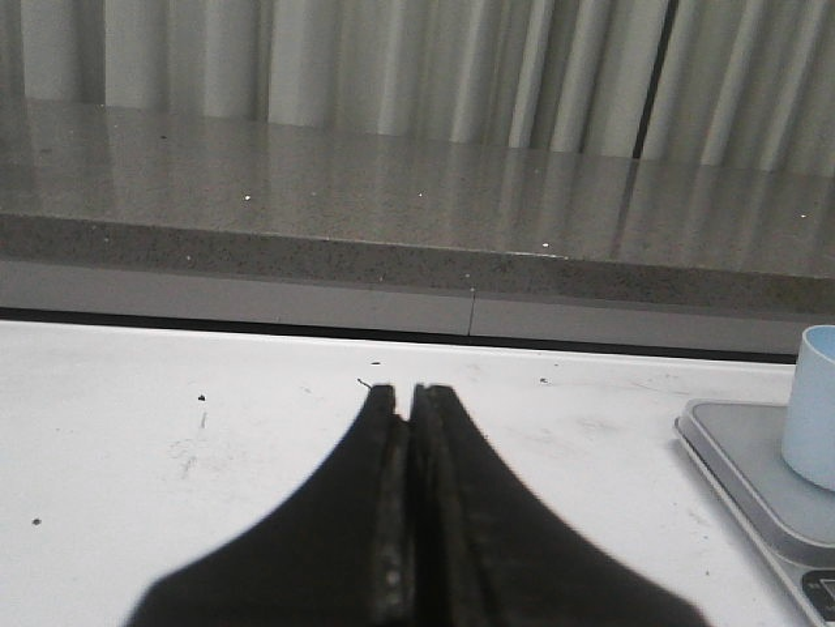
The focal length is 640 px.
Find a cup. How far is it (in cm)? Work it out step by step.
Pixel: (810, 417)
Opposite edges: (808, 328), (808, 478)
Apparent span = 478 - 328 = 150 px
True span: about 9.1 cm
Distance from the camera = focal length * true span / apparent span = 640 * 9.1 / 150 = 38.8 cm
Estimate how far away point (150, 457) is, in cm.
40.9
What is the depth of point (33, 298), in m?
0.569
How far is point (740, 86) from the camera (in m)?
1.163
